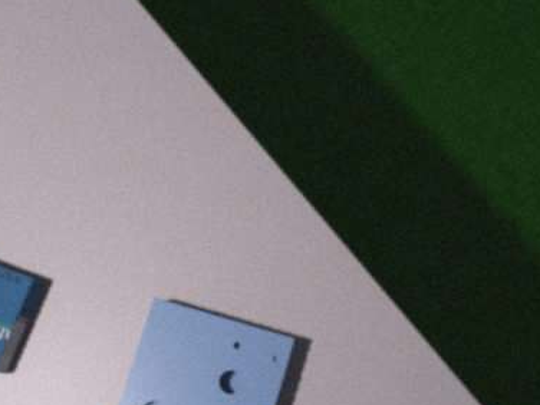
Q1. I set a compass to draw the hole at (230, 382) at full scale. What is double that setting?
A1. 0.022 m.

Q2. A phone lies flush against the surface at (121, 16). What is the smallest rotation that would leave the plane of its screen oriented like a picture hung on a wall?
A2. 90°.

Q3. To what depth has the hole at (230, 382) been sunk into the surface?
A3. 0.019 m.

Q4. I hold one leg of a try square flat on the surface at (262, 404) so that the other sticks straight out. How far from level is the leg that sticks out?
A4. 90°.

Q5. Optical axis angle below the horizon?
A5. 74°.

